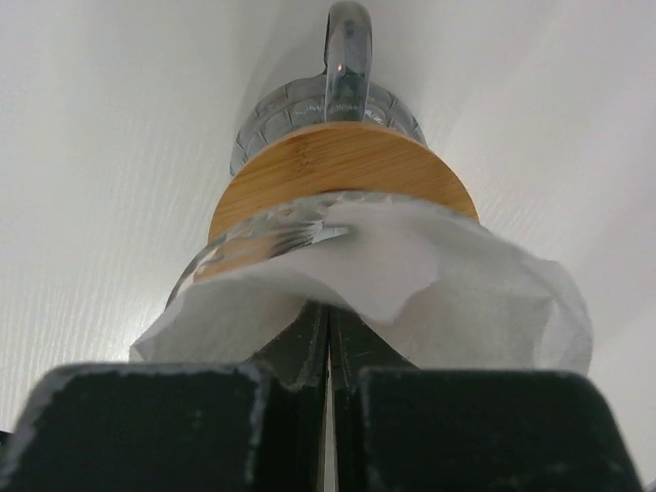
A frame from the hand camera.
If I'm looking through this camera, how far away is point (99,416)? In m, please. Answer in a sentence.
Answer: I'd estimate 0.032 m.
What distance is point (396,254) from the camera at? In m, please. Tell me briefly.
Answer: Somewhere near 0.120 m.
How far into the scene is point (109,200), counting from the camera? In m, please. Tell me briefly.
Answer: 0.243 m.
